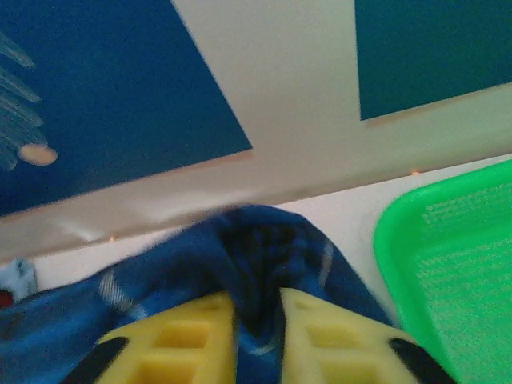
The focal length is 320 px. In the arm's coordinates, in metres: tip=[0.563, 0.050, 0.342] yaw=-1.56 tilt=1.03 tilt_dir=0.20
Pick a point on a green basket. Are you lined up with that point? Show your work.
Green basket: at (443, 243)
Where the gripper would land if it went straight down: (341, 357)
Offset right in the image ≈ 0.133 m
Offset up in the image ≈ 0.118 m
Image right, in the arm's axes = (cos(yaw), sin(yaw)) = (cos(-1.56), sin(-1.56)) = (0.011, -1.000)
Image up, in the arm's axes = (-sin(yaw), cos(yaw)) = (1.000, 0.011)
Move = offset right * image right + offset up * image up = 0.133 * (0.011, -1.000) + 0.118 * (1.000, 0.011) = (0.119, -0.132) m
Target = tip + move = (0.563, 0.050) + (0.119, -0.132) = (0.682, -0.082) m
Length of the move = sqrt(0.119^2 + (-0.132)^2) = 0.178 m
Lined up (within 0.02 m)? 0.178 >= 0.02, so no
